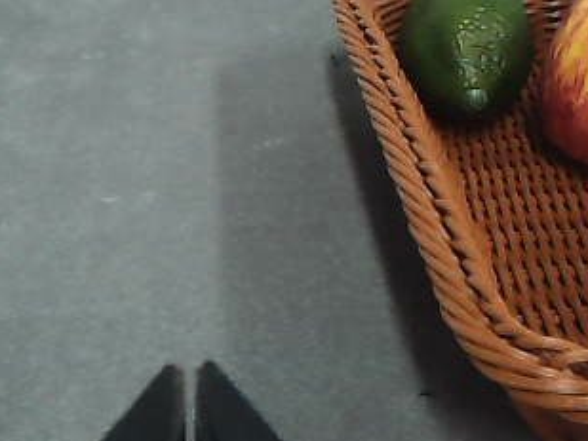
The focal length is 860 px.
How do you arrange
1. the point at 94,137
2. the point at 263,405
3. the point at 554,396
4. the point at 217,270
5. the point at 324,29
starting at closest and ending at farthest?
the point at 554,396, the point at 263,405, the point at 217,270, the point at 94,137, the point at 324,29

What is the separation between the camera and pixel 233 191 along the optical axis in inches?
14.70

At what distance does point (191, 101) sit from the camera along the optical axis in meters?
0.442

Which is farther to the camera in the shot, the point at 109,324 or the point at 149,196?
the point at 149,196

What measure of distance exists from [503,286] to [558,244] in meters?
0.031

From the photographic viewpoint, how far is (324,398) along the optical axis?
278 millimetres

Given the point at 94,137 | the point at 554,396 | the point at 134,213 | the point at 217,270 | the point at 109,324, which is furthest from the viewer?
the point at 94,137

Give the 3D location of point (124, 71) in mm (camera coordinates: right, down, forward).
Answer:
(-95, -84, 475)

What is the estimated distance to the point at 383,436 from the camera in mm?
266

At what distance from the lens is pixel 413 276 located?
0.326 m

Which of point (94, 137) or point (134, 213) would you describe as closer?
point (134, 213)

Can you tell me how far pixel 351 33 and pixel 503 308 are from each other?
177 mm

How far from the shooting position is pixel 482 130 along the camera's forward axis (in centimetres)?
38.4

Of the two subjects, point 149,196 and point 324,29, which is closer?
point 149,196

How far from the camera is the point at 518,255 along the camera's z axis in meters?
0.318

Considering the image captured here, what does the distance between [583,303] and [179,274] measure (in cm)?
14.0

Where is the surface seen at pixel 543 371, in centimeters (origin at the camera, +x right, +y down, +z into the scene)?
(5.5, 3.4, 20.5)

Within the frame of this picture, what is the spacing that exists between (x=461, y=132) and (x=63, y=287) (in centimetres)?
18.2

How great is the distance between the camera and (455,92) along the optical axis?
36.5cm

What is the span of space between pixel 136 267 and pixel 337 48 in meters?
0.213

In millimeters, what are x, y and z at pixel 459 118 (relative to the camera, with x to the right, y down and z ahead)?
(69, -43, 374)

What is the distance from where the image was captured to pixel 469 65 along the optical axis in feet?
1.184

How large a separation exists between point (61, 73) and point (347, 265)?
231mm
